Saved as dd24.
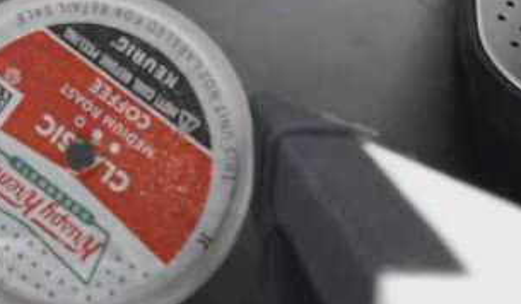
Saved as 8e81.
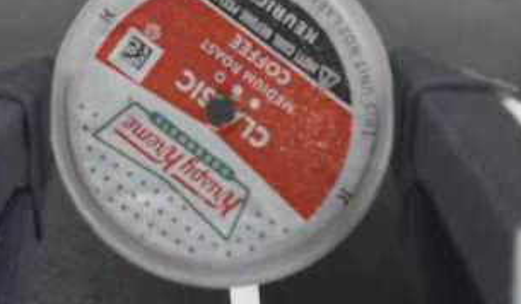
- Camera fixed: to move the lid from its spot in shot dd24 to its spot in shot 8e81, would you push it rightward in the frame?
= yes
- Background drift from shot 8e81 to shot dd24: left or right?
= left
